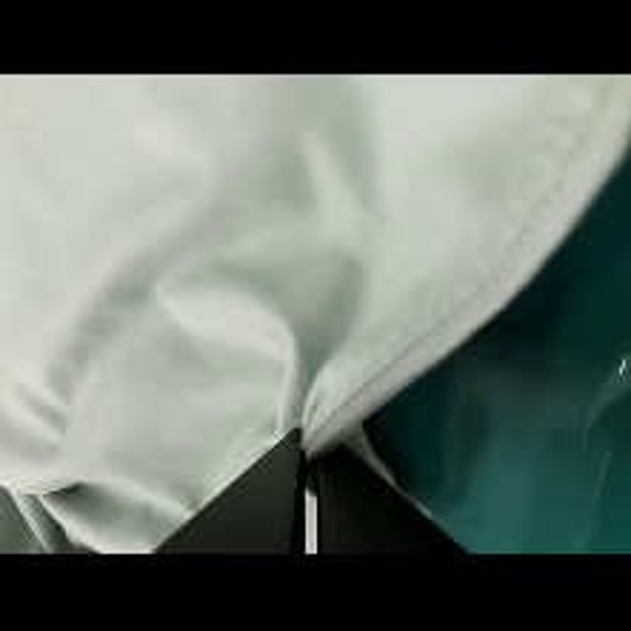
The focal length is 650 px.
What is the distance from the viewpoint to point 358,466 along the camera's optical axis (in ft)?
0.46

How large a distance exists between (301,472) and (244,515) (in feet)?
0.09

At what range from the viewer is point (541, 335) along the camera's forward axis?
0.604ft

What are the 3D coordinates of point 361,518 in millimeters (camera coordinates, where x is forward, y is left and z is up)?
(114, -8, -36)

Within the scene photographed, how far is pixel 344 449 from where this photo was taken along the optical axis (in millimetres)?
149

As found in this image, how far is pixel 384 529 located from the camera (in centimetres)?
10.9

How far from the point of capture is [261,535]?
0.11 m

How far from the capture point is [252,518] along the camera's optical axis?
0.11m

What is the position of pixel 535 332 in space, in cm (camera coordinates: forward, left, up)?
(18.4, -6.0, -0.5)

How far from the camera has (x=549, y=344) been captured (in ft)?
0.60

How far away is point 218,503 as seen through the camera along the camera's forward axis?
0.391 ft

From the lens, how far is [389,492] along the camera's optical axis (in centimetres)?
12.6

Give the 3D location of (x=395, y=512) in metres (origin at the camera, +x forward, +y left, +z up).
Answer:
(0.116, -0.014, -0.035)
